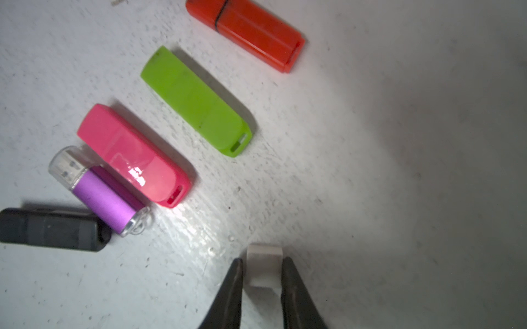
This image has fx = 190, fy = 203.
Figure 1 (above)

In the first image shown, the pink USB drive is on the left.
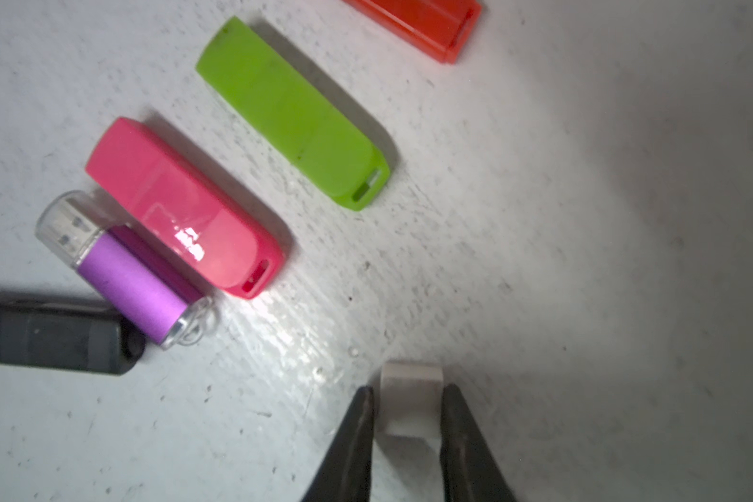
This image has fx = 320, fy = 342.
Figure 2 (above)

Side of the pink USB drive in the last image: left.
